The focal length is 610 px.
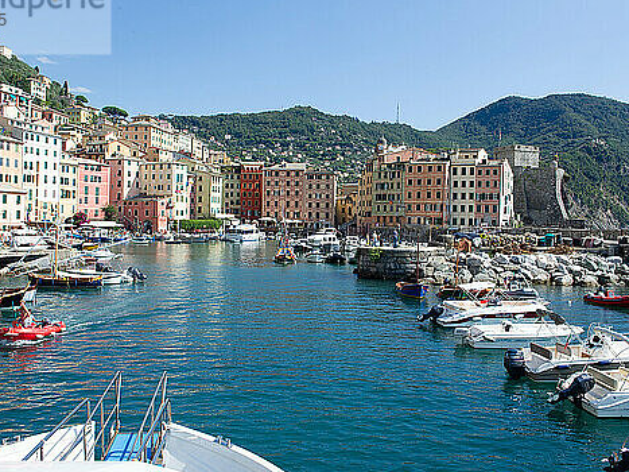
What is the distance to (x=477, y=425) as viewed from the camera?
16.9m

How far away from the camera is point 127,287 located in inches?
1691

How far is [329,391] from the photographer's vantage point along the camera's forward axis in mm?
19474

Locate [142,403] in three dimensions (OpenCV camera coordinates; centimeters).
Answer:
(-505, 491, 1780)

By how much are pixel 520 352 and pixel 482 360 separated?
2803mm

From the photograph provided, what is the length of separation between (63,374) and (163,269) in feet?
116

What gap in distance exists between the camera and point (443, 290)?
40.0m

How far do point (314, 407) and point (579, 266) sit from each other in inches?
1668

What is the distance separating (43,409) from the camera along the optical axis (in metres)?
17.2

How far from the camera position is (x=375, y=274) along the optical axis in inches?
2024

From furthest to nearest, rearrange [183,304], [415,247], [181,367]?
[415,247] → [183,304] → [181,367]

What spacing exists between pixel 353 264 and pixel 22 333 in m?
43.7

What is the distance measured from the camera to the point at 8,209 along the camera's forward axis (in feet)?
244

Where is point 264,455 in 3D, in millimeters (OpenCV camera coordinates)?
(-1185, 5204, 14488)

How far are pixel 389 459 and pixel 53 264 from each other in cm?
3944

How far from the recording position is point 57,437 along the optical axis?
34.6ft

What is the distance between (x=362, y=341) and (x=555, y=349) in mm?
8282

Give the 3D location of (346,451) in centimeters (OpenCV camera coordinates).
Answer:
(79, 524, 1485)

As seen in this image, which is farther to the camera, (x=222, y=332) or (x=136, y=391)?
(x=222, y=332)

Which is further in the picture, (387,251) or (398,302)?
(387,251)

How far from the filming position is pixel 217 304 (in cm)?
3691

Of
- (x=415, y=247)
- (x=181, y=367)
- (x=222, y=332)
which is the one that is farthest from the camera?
(x=415, y=247)
